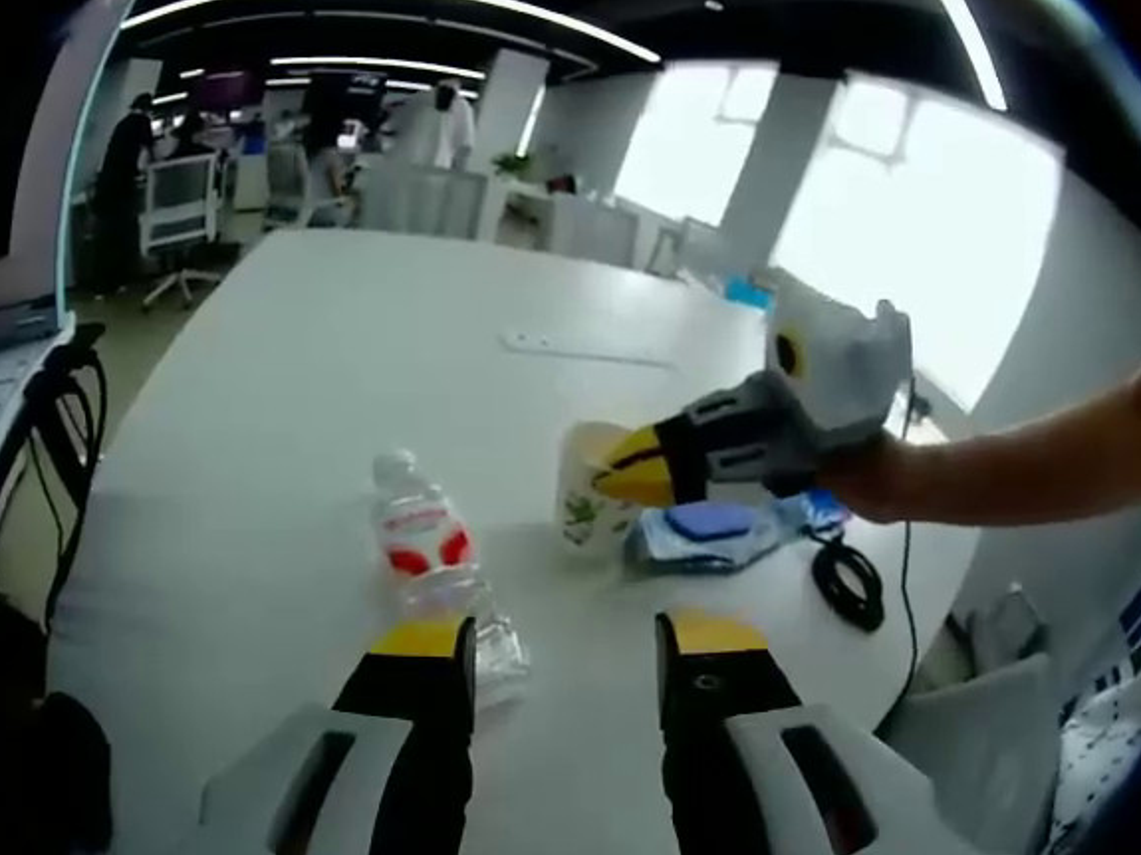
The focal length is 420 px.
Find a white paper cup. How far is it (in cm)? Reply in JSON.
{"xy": [590, 524], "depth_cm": 27.5}
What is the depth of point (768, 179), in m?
2.34
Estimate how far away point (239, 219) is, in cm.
300.2
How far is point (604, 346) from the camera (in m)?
0.64
